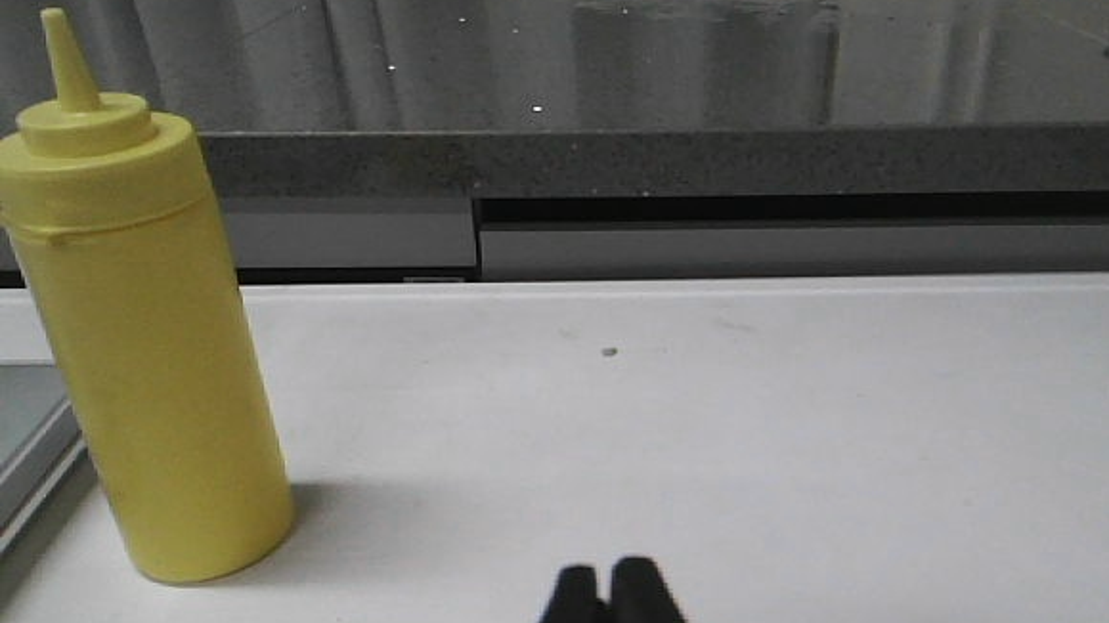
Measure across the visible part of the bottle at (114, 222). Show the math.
Real size ≈ 19.7 cm
Edge pixels: (44, 12), (231, 572)
Apparent size = √((231 − 44)² + (572 − 12)²) = 590 px
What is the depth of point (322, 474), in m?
0.413
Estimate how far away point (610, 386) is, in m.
0.475
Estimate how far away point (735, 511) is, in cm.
38.6
